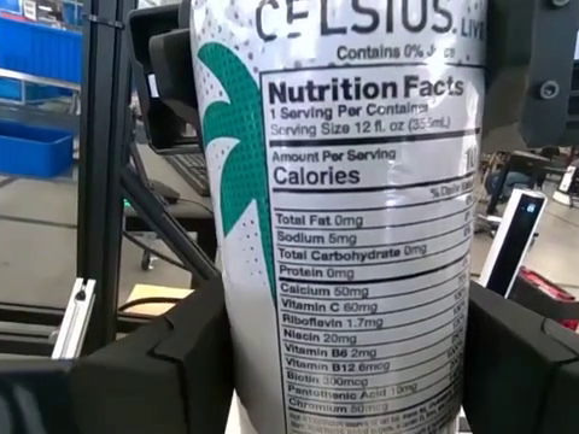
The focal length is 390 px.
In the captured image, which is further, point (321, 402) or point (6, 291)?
point (6, 291)

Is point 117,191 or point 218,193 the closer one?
point 218,193

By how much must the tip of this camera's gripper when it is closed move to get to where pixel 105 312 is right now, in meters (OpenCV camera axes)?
(-0.225, 0.091, 0.343)

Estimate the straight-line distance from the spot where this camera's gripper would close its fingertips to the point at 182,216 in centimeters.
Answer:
72.6

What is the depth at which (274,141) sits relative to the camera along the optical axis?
0.064 meters

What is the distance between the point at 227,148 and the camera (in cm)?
7.0

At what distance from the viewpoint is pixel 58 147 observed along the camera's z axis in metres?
2.219

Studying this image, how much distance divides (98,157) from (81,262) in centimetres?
11.9

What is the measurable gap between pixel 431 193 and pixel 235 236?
1.40 inches

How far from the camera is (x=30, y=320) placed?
1.582 feet

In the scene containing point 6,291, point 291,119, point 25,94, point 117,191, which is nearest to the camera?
point 291,119

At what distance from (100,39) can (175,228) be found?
7.71 inches

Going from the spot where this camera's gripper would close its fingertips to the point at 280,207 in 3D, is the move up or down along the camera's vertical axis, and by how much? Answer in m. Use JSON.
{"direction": "up", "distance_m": 0.021}

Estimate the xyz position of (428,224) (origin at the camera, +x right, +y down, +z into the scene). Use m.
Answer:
(0.024, 0.001, 0.066)

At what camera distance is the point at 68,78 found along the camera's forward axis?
1.726 m

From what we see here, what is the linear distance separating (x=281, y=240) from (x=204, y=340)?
24mm

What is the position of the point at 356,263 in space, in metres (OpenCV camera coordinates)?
(0.011, 0.008, 0.065)

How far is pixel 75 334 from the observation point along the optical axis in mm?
412

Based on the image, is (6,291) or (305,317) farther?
(6,291)

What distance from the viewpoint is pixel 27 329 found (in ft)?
1.534

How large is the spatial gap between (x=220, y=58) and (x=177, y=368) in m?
0.051

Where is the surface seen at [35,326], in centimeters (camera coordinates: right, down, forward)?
(-31.0, 13.4, 47.9)

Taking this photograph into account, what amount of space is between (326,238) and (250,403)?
0.135 ft

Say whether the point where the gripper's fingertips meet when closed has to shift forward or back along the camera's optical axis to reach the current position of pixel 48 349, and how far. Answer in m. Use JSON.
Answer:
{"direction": "forward", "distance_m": 0.339}

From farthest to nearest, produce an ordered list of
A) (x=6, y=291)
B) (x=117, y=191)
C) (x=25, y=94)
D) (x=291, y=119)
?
(x=25, y=94) > (x=6, y=291) > (x=117, y=191) > (x=291, y=119)

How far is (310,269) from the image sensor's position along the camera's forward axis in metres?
0.066

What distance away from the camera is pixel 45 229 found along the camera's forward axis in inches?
96.93
